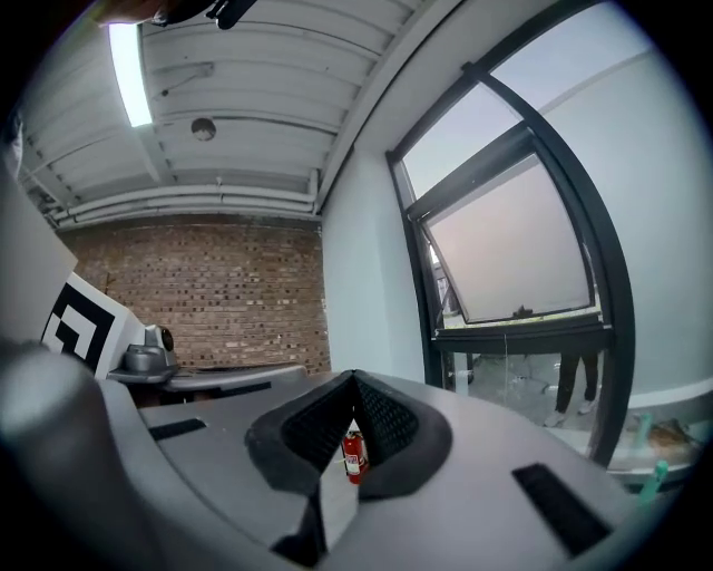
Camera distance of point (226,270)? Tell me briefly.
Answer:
4.9 feet or so.
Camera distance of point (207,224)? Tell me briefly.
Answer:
4.8 feet or so.
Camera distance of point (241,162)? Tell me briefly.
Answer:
4.4 feet or so.
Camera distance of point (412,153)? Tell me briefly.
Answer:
3.6 feet or so.
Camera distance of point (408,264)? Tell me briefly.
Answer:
3.3 feet or so.
